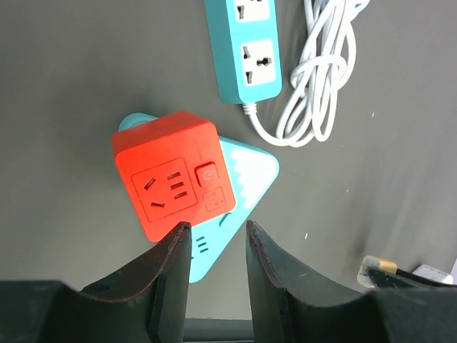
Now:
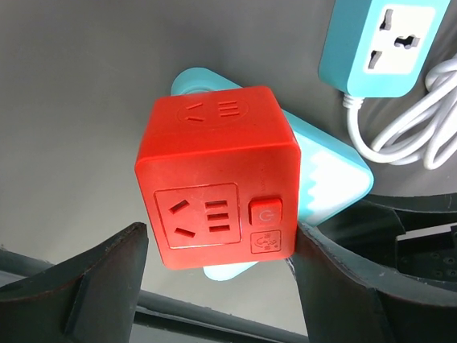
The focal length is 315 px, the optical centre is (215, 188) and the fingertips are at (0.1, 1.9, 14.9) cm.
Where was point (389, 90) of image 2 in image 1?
[268, 93]
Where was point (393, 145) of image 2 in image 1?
[291, 132]
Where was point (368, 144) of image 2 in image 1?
[274, 135]
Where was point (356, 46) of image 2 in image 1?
[234, 72]
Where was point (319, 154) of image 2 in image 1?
[236, 151]
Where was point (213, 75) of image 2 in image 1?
[146, 115]
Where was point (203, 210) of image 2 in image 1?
[166, 183]
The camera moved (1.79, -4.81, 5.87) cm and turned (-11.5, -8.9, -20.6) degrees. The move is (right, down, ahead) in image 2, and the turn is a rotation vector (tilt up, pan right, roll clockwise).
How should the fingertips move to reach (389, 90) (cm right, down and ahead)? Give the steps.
In image 1: (268, 93)
Lens distortion: small
With the camera's turn undone = (268, 93) rotated by (11.5, 8.9, 20.6) degrees = (373, 52)
Disparity in y = 52 - 90 = -38 px
Pixels from centre = 52 - 188 = -136 px
Depth = (focal length × move down - pixels from centre × move ahead) / disparity = (315 × (-4.81) - (-136) × 5.87) / (-38) = (-1515.15 - (-798.32)) / (-38) = -716.83 / (-38) = 18.9 cm
Right of the camera = (x - centre x) × depth / focal length = (389 - 215) × 18.9 / 315 = 10.4 cm
Down from the camera = (y - centre y) × depth / focal length = (90 - 188) × 18.9 / 315 = -5.9 cm
Offset = (right, down, depth) - fingertips = (10.4, -5.9, 18.9) - (0.1, 1.9, 14.9) = (10.3, -7.8, 4.0) cm
Between the fingers? no
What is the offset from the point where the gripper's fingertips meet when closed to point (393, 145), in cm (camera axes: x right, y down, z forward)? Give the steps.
In image 1: (291, 132)
Lens distortion: small
With the camera's turn undone = (291, 132) rotated by (11.5, 8.9, 20.6) degrees = (379, 103)
Disparity in y = 103 - 145 = -42 px
Pixels from centre = 103 - 188 = -85 px
Depth = (focal length × move down - pixels from centre × move ahead) / disparity = (315 × (-4.81) - (-85) × 5.87) / (-42) = (-1515.15 - (-498.95)) / (-42) = -1016.2 / (-42) = 24.2 cm
Right of the camera ≈ 13.8 cm
Down from the camera ≈ -3.3 cm
Offset = (right, down, depth) - fingertips = (13.8, -3.3, 24.2) - (0.1, 1.9, 14.9) = (13.7, -5.2, 9.3) cm
Between the fingers? no
